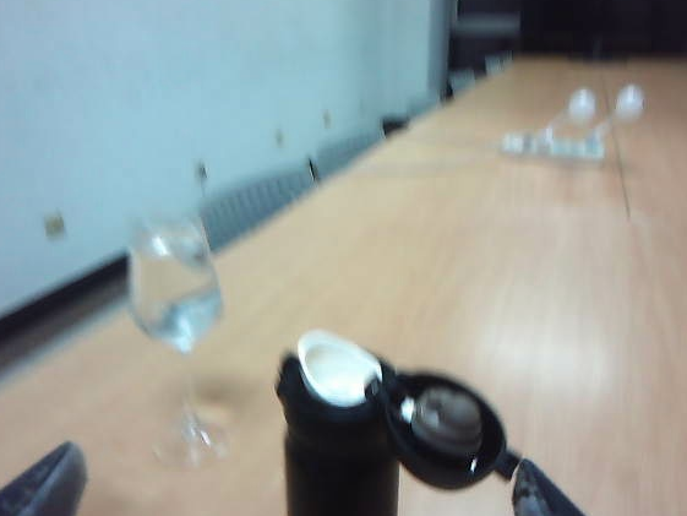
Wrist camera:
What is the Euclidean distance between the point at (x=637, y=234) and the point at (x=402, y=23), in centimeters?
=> ~464.0 centimeters
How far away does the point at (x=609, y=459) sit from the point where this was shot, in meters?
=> ~0.519 meters
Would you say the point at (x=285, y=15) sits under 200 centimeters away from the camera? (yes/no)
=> no
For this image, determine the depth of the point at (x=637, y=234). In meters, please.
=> ~1.037 meters
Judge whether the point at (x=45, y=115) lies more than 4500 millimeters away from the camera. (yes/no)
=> no
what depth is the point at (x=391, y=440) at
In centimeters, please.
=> ~25.9 centimeters
